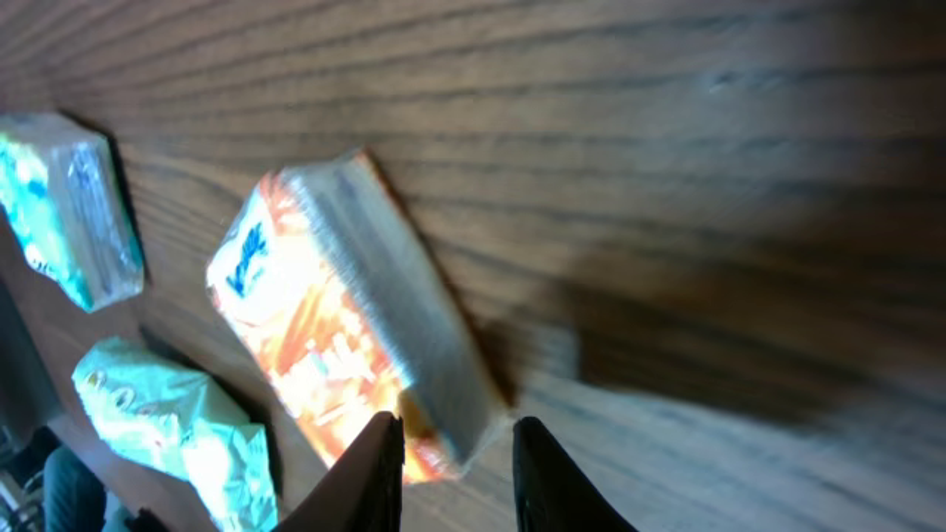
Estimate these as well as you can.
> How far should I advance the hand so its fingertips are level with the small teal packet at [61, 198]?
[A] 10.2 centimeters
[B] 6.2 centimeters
[A] 10.2 centimeters
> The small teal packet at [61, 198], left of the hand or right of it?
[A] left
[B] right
[A] left
